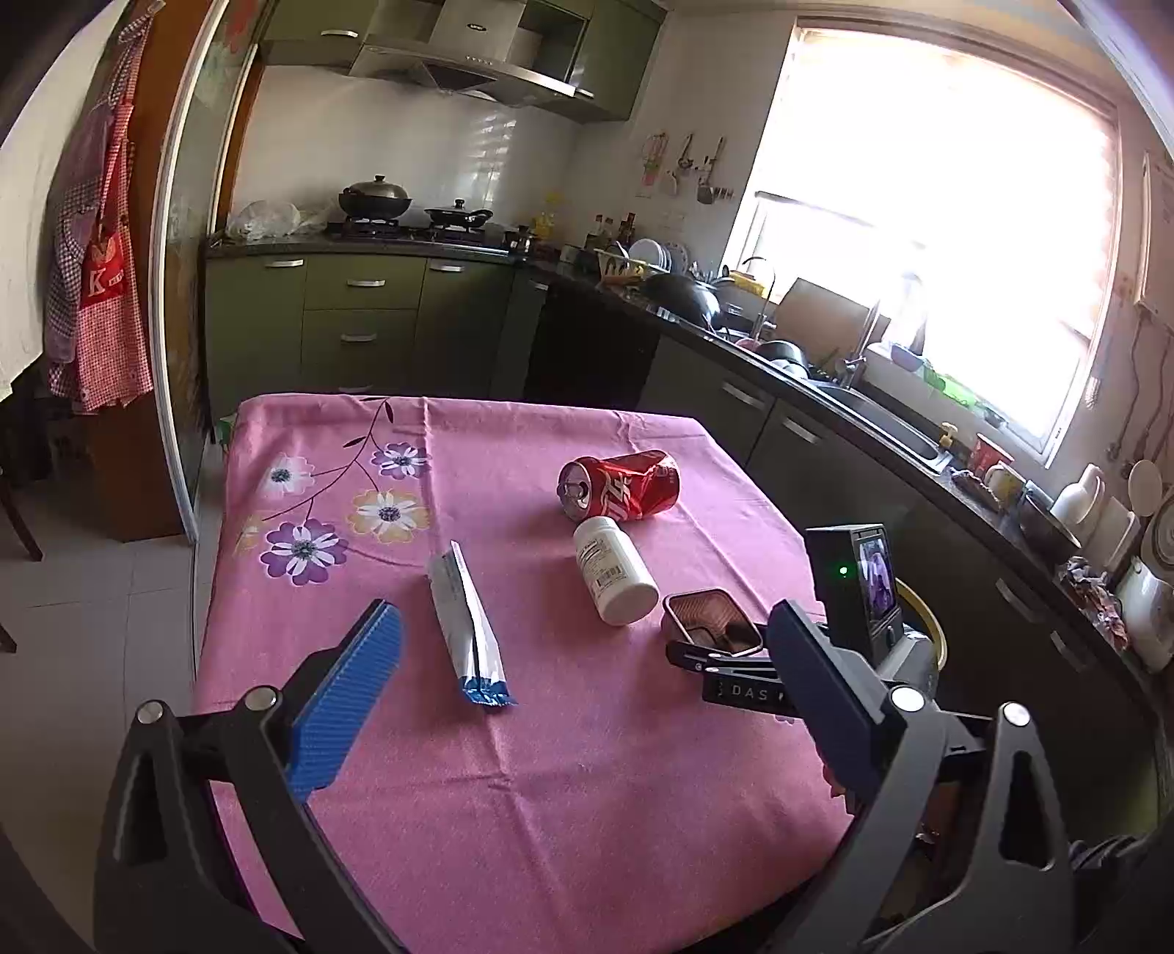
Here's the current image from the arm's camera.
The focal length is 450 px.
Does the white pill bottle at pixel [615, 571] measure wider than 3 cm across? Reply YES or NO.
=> YES.
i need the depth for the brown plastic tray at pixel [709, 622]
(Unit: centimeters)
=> 32.9 cm.
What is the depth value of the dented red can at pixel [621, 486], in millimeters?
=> 394 mm.
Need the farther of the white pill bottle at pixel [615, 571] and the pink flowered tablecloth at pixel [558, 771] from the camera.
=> The white pill bottle.
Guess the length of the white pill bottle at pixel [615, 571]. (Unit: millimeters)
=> 86 mm.
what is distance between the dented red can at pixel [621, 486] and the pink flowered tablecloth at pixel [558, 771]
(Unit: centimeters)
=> 24.3 cm.
